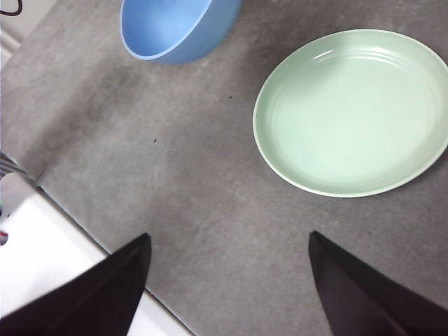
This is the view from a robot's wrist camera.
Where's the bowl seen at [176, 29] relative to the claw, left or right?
Left.
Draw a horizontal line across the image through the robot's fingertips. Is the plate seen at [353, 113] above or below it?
The plate seen at [353, 113] appears above the robot's fingertips in the image.
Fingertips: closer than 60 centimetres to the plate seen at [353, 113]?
yes
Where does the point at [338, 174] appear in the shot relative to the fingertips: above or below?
The point at [338, 174] appears above the fingertips in the shot.
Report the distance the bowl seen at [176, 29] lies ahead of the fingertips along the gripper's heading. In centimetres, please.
I'd say 29.4 centimetres.
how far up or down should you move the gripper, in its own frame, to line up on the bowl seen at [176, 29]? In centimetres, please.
Shift 8.8 centimetres up.
